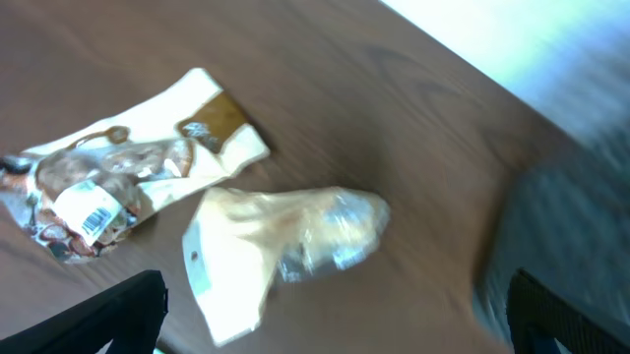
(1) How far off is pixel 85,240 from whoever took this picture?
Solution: 257 millimeters.
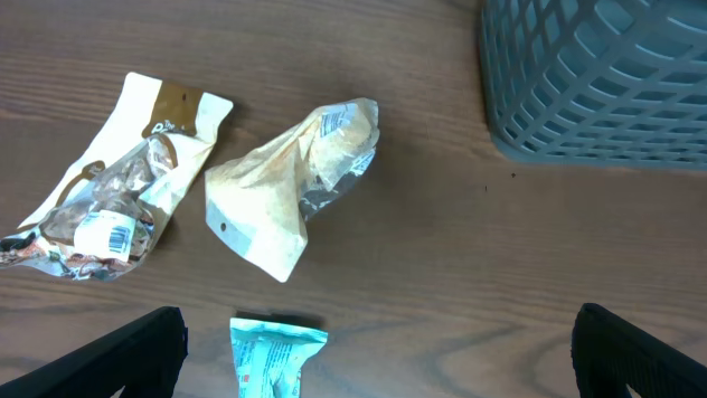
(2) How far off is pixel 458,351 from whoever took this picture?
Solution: 342 millimeters.
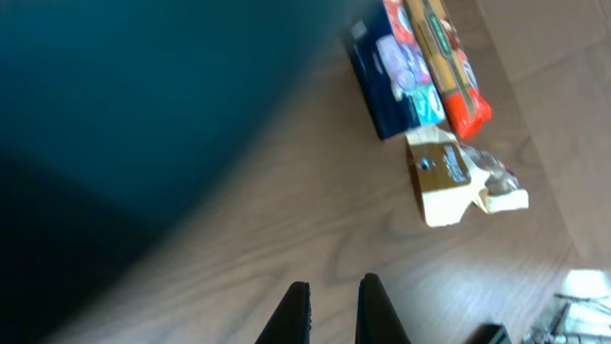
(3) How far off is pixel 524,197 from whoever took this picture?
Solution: 481 millimeters.
